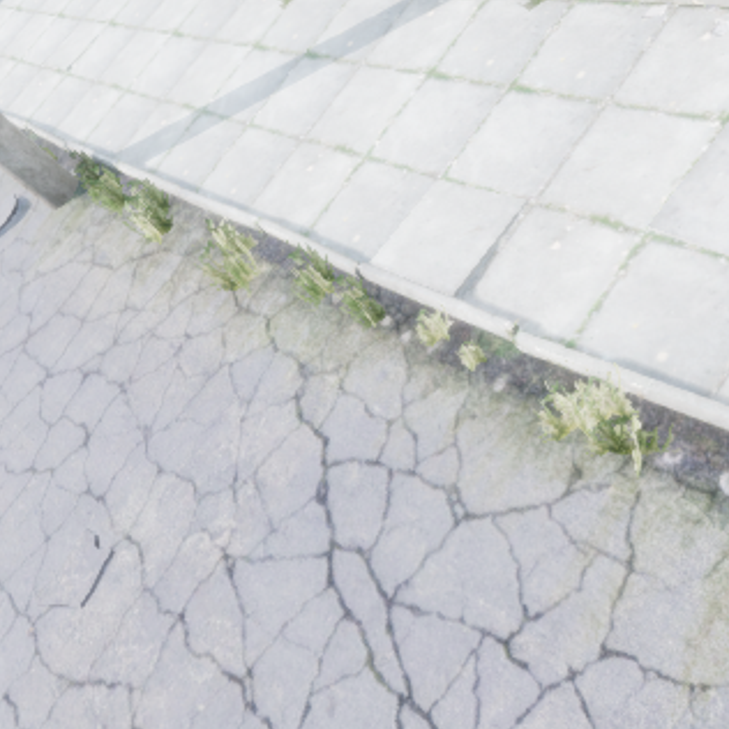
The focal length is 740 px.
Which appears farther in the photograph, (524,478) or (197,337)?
(197,337)

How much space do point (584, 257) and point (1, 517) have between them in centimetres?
572

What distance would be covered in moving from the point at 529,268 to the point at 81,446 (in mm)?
4386

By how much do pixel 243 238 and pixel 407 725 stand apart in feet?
15.3

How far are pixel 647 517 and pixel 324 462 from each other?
7.79 feet

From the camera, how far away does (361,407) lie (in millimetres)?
5475

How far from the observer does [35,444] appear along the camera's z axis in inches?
293

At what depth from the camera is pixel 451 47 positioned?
7.23 meters

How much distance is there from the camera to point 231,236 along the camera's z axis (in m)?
7.03

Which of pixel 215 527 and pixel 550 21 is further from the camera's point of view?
pixel 550 21

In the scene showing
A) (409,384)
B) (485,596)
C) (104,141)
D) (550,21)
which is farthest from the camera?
(104,141)

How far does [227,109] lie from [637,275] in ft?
18.7

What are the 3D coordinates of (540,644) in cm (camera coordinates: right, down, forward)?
(98, 155, 385)

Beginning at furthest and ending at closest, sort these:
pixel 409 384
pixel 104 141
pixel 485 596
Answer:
pixel 104 141
pixel 409 384
pixel 485 596

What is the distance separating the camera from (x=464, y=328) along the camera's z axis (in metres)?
5.34

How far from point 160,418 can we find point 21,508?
1.65 meters

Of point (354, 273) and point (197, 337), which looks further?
point (197, 337)

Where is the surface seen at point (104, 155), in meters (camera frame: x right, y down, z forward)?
(-3.04, -2.43, 9.56)

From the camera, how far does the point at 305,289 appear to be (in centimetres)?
621

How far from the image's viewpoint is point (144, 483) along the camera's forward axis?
632 centimetres

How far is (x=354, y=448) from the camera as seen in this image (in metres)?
5.30

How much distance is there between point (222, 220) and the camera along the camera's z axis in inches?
290

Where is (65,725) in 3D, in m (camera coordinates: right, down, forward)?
(-2.16, 2.65, 5.38)
